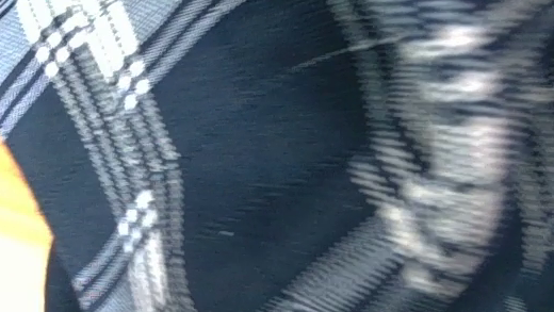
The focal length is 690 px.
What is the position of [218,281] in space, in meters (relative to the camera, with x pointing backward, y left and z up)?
(-0.124, 0.011, -0.023)

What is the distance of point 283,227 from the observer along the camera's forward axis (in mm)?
123

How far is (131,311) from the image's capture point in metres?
0.133

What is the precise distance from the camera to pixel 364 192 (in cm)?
12.0

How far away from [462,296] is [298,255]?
0.094 ft

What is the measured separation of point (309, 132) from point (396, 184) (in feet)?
0.056

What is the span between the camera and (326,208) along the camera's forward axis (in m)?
0.122

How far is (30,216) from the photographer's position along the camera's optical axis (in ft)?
0.941

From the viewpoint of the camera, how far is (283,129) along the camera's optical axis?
0.124 m

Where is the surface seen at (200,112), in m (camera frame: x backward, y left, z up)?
(-0.129, 0.014, 0.008)

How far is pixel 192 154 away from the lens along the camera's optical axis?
0.128 metres

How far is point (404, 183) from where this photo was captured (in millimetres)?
118

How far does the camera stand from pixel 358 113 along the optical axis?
0.400 ft

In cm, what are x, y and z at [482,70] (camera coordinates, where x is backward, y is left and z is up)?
(-10.7, -2.9, 1.2)
